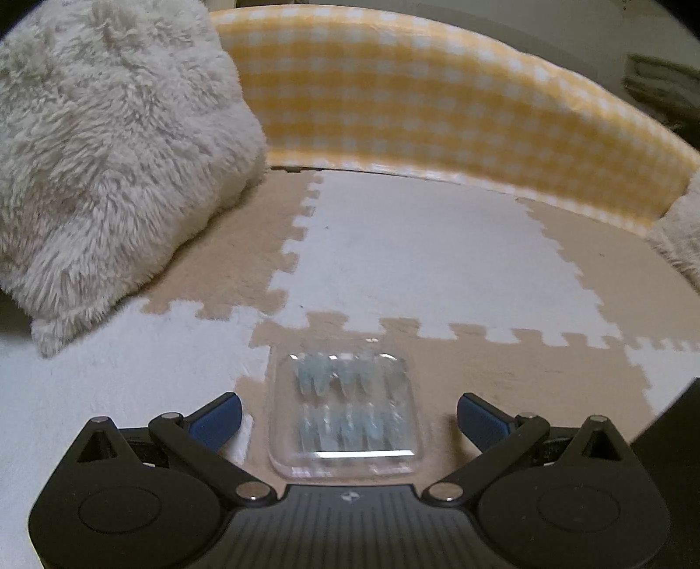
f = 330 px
* **the surface at (351, 411) observed depth:** 6.2 inches.
* **the surface at (554, 94) observed depth:** 11.0 inches.
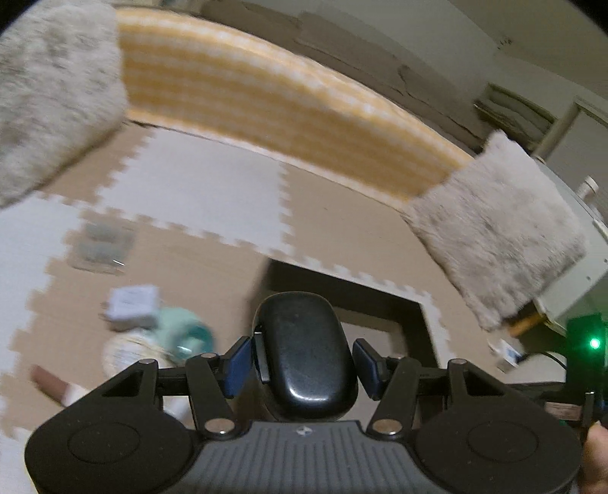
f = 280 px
* **the surface at (468, 112) observed depth:** 65.6 inches.
* **the surface at (214, 163) observed depth:** 18.4 inches.
